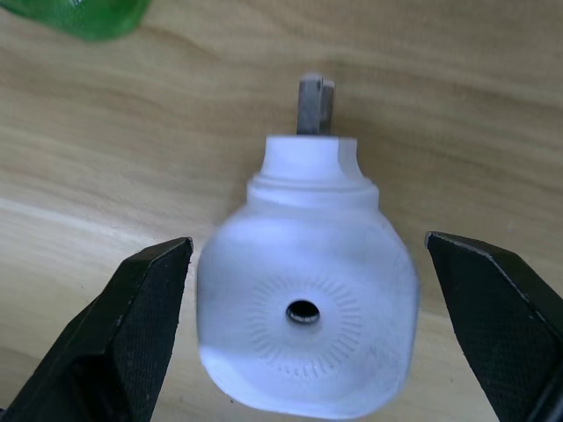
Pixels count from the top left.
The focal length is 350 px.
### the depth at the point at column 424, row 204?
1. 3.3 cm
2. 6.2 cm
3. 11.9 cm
3.

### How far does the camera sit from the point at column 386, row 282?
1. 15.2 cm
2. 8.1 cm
2.

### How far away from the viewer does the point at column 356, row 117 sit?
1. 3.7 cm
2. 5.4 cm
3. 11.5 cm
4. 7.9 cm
3.

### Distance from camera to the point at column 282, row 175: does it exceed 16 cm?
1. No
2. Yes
1.

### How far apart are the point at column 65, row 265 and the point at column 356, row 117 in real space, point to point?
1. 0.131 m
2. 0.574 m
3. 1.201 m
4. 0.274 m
1.

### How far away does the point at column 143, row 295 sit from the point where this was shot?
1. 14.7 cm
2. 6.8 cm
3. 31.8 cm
2.

